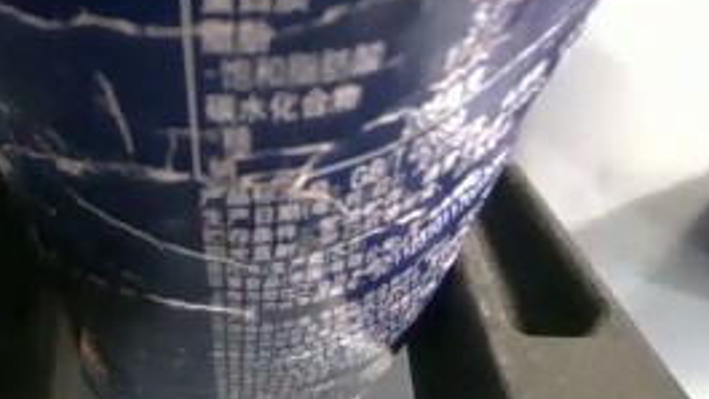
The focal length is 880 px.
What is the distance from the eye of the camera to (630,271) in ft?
0.836

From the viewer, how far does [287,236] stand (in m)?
0.063

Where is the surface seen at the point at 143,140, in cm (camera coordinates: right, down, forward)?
(-1.3, -0.4, 5.2)

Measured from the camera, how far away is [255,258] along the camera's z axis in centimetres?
6.5

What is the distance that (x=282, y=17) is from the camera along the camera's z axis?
0.044 m

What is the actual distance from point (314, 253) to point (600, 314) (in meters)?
0.034

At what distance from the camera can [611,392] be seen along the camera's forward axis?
0.080 meters

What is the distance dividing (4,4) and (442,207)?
0.122 feet

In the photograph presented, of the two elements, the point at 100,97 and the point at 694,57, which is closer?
the point at 100,97

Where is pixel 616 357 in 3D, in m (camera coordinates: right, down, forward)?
(0.022, 0.013, 0.084)

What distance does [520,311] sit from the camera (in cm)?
9.0

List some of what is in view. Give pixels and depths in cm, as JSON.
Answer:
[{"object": "can", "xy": [298, 103], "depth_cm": 5.1}]

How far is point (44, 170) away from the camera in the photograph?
5.9 centimetres

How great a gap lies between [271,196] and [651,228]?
0.722ft

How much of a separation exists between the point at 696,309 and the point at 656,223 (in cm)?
2.5

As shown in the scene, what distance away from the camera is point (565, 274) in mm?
91

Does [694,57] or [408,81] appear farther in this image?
[694,57]
